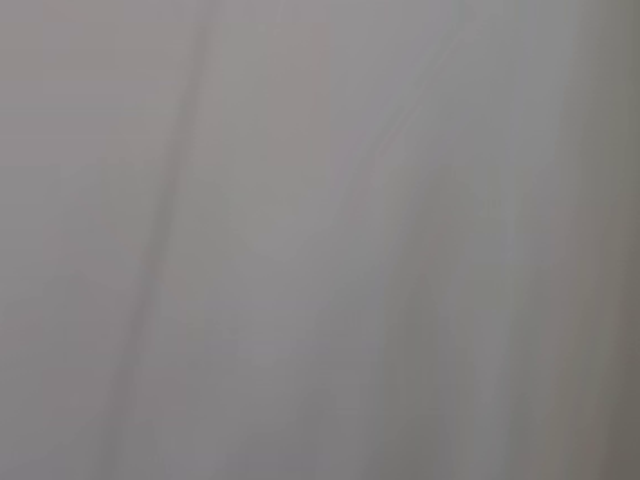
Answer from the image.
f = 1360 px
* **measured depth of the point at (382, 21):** 934 mm.
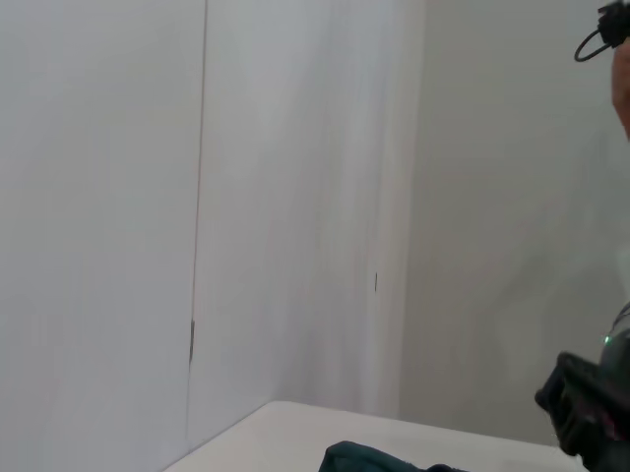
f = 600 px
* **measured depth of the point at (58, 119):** 440 mm.
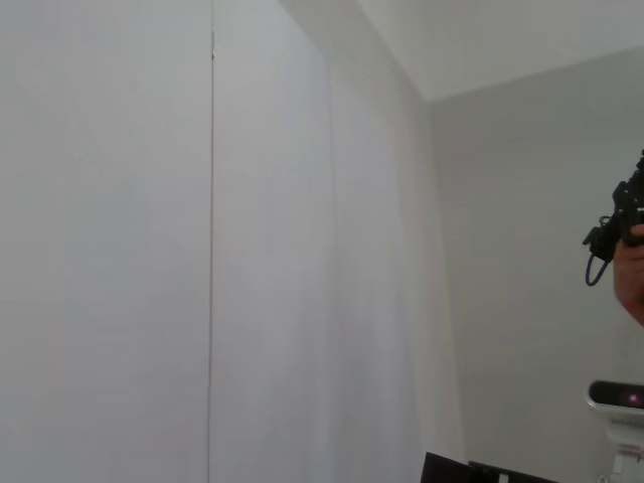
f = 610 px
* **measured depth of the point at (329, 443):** 929 mm.
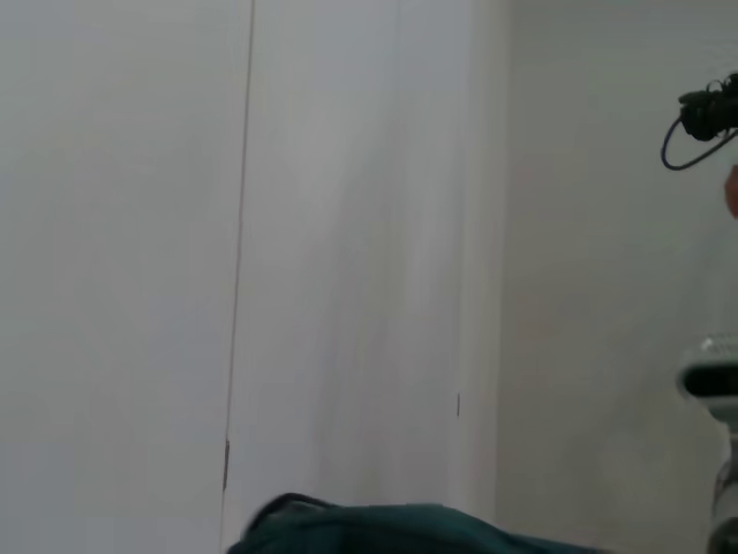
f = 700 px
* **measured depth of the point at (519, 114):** 1650 mm.
